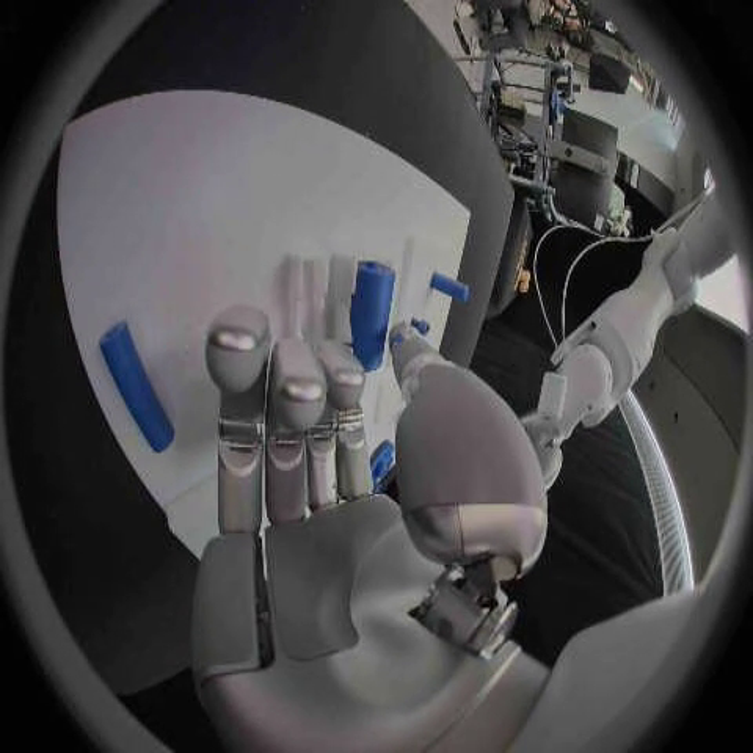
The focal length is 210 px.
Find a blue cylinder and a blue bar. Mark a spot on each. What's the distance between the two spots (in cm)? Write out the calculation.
Blue cylinder: at (369, 306), depth ≈ 13.3 cm
Blue bar: at (447, 286), depth ≈ 20.4 cm
Gap across the image ≈ 9.0 cm
Depth gap = 20.4 - 13.3 = 7.1 cm
Distance = √(gap across the image² + depth gap²) = √(9.0² + 7.1²) = 11.5 cm
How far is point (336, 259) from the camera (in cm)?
12.7
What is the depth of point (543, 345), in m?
2.221
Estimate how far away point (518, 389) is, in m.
1.469
